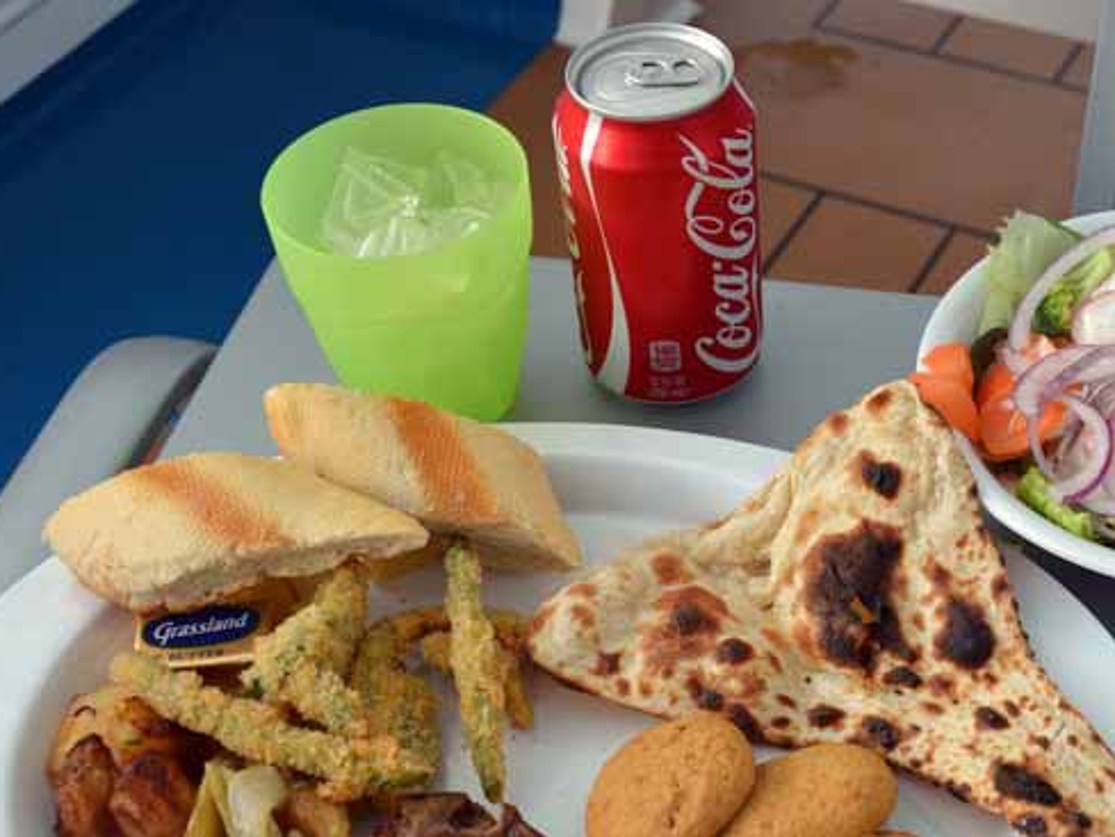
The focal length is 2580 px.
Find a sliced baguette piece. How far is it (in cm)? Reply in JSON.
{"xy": [215, 530], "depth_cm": 74.4}
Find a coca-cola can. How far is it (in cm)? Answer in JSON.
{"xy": [662, 210], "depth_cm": 79.1}
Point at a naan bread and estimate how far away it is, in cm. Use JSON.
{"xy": [879, 651], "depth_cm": 74.5}
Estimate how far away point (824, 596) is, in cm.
74.9
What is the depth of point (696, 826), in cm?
69.0
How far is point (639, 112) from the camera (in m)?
0.77
